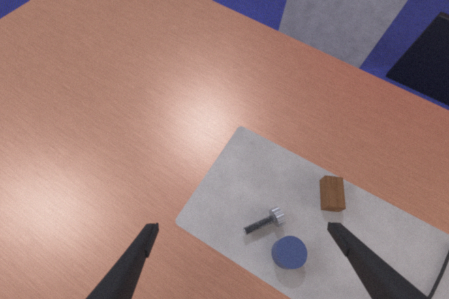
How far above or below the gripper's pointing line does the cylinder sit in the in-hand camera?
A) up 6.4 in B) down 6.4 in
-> B
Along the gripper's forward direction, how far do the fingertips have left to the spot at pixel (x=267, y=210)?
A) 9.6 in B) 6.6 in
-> A
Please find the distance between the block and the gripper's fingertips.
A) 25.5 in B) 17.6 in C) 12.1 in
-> C
